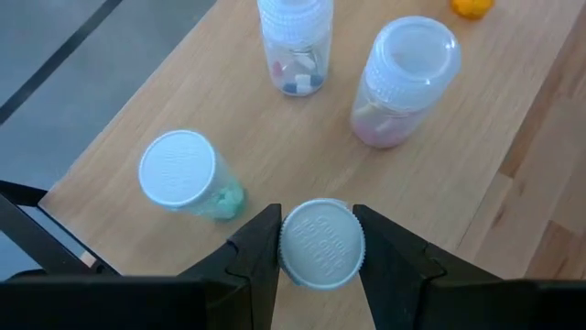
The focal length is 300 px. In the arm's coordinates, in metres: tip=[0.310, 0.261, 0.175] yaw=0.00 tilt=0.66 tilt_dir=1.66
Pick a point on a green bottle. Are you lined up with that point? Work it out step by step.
Green bottle: pixel (188, 179)
Where the gripper would land if it went straight down: (322, 219)
Gap right in the picture ~ -0.045 m
Gap up in the picture ~ 0.011 m
Picture right, in the arm's axes = (cos(yaw), sin(yaw)) = (cos(0.00), sin(0.00)) = (1.000, 0.000)
Picture up, in the arm's axes = (-sin(yaw), cos(yaw)) = (0.000, 1.000)
Move = gap right * picture right + gap up * picture up = -0.045 * (1.000, 0.000) + 0.011 * (0.000, 1.000) = (-0.045, 0.011) m
New position = tip + move = (0.310, 0.261) + (-0.045, 0.011) = (0.265, 0.272) m
Distance to move = sqrt((-0.045)**2 + 0.011**2) = 0.046 m
Lined up (within 0.02 m)? 0.046 >= 0.02, so no
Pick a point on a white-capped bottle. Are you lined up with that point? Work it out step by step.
White-capped bottle: pixel (320, 243)
Where the gripper would land if it went straight down: (322, 219)
Gap right in the picture ~ -0.002 m
Gap up in the picture ~ -0.009 m
Picture right, in the arm's axes = (cos(yaw), sin(yaw)) = (cos(0.00), sin(0.00)) = (1.000, 0.000)
Picture up, in the arm's axes = (-sin(yaw), cos(yaw)) = (0.000, 1.000)
Move = gap right * picture right + gap up * picture up = -0.002 * (1.000, 0.000) + (-0.009) * (0.000, 1.000) = (-0.002, -0.009) m
New position = tip + move = (0.310, 0.261) + (-0.002, -0.009) = (0.308, 0.252) m
Distance to move = sqrt((-0.002)**2 + (-0.009)**2) = 0.009 m
Lined up (within 0.02 m)? 0.009 < 0.02, so yes
